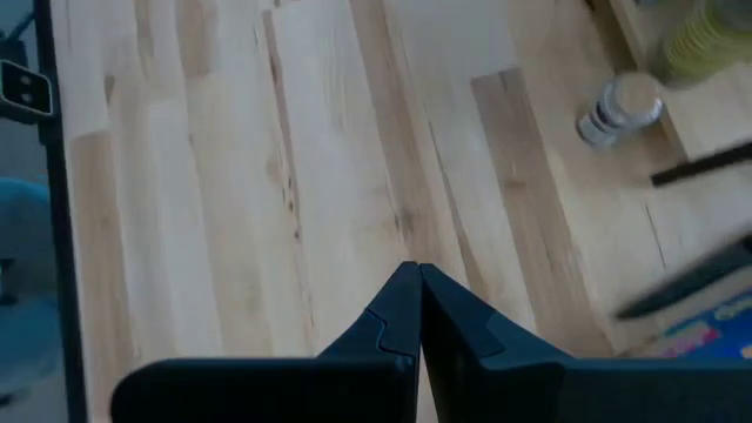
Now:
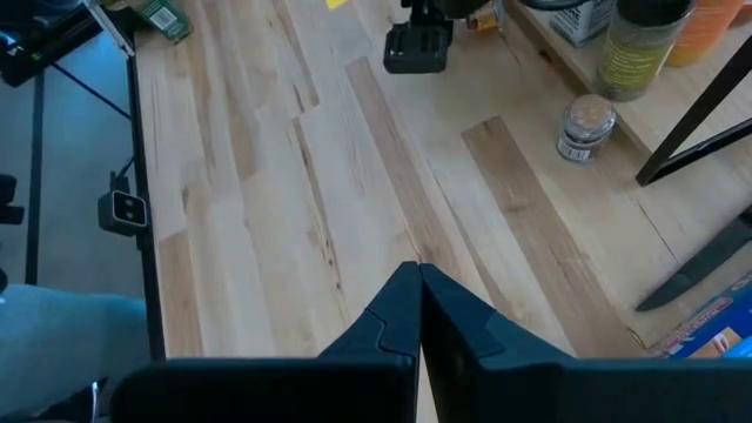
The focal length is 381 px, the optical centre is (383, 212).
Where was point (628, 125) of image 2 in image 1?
[670, 119]
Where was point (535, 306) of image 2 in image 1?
[512, 294]
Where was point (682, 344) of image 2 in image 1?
hidden
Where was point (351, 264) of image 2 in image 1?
[316, 213]
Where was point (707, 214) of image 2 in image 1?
[711, 231]
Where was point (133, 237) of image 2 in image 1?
[34, 127]
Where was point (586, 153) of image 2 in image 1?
[611, 138]
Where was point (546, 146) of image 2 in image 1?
[565, 118]
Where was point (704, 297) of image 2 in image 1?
[682, 315]
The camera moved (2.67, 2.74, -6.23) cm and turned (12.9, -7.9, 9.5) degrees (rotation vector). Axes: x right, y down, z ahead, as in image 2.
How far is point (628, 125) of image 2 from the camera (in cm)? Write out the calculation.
Same point in image 1: (670, 119)
Lens distortion: small
Corrected for the turn = (670, 119) rotated by (-12.9, 7.9, -9.5) degrees = (731, 147)
Parallax in x = 731 - 628 = 103 px
Pixels from centre = 731 - 383 = 348 px
Depth = (focal length · move right - pixels from centre · move ahead) / parallax = (381 · 2.67 - 348 · (-6.23)) / 103 = (1017.27 - (-2168.04)) / 103 = 3185.31 / 103 = 30.9 cm
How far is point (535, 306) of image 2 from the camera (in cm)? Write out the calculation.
Same point in image 1: (512, 294)
Lens distortion: small
Corrected for the turn = (512, 294) rotated by (-12.9, 7.9, -9.5) degrees = (608, 367)
Parallax in x = 608 - 535 = 73 px
Pixels from centre = 608 - 383 = 225 px
Depth = (focal length · move right - pixels from centre · move ahead) / parallax = (381 · 2.67 - 225 · (-6.23)) / 73 = (1017.27 - (-1401.75)) / 73 = 2419.02 / 73 = 33.1 cm
